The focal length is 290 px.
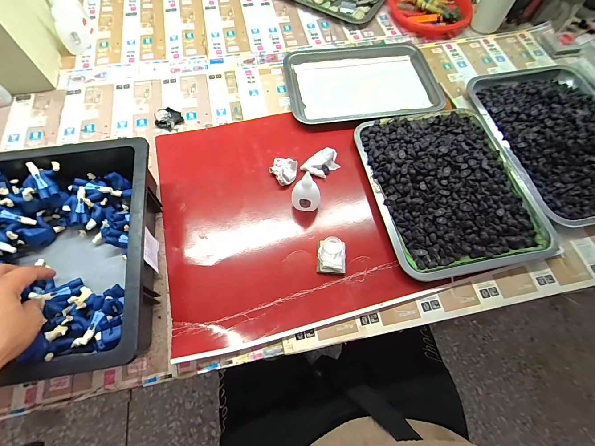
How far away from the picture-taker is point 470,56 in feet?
2.08

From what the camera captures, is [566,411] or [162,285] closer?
[162,285]

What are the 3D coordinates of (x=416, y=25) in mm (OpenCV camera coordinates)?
(282, -468, 676)

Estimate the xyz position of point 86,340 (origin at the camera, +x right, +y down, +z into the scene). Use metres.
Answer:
(-0.261, 0.145, 0.352)

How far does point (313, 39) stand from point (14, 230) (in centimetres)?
68.6

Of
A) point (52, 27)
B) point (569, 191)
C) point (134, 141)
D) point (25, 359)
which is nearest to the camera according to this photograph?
point (25, 359)

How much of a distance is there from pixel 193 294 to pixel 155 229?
0.13 m

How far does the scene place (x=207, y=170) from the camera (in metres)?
0.52

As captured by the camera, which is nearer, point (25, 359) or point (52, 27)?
point (25, 359)

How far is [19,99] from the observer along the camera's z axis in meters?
0.57

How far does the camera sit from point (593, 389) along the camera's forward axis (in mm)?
1004

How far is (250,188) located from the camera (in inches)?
19.81

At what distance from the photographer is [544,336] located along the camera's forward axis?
1.06 m

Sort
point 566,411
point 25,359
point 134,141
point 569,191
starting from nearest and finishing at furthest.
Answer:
point 25,359 < point 134,141 < point 569,191 < point 566,411

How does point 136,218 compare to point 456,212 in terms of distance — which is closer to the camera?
point 136,218

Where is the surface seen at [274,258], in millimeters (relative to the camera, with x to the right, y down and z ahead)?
(-36, 56, 446)

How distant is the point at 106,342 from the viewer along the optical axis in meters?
0.34

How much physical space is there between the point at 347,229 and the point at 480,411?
3.150ft

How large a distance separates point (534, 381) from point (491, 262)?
93.3 cm

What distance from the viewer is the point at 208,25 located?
0.69 metres

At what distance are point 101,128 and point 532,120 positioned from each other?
793mm

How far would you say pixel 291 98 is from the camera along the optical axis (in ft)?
1.87

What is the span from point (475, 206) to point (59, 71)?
2.797 feet
